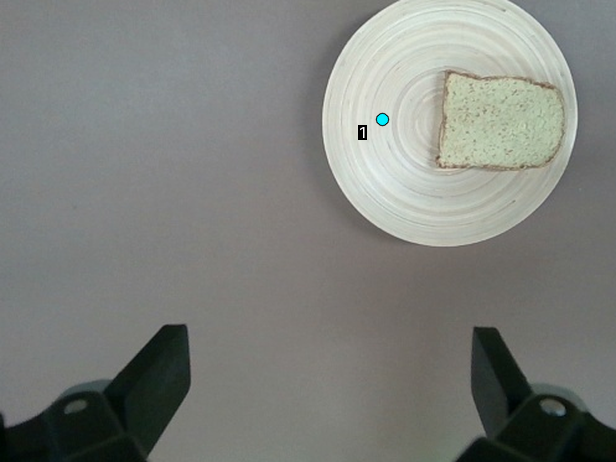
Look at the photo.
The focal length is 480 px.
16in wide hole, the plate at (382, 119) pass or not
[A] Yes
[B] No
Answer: A
